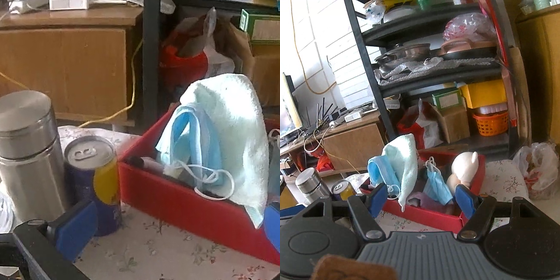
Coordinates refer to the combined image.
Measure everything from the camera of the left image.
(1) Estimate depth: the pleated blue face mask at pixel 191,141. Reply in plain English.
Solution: The z-distance from the camera to the pleated blue face mask at pixel 191,141 is 32.9 cm.
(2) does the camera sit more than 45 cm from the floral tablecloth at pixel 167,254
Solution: no
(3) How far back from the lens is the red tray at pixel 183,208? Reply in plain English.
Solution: Looking through the camera, the red tray at pixel 183,208 is about 34.2 cm away.
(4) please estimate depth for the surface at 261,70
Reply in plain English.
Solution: As far as I can tell, the surface at 261,70 is 73.2 cm from the camera.
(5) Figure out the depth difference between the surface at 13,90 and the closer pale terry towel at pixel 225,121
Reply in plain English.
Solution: The camera's distance to the surface at 13,90 is greater than its distance to the pale terry towel at pixel 225,121 by 44.0 cm.
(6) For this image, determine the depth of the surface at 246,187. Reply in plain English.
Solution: The camera is separated from the surface at 246,187 by 29.2 cm.
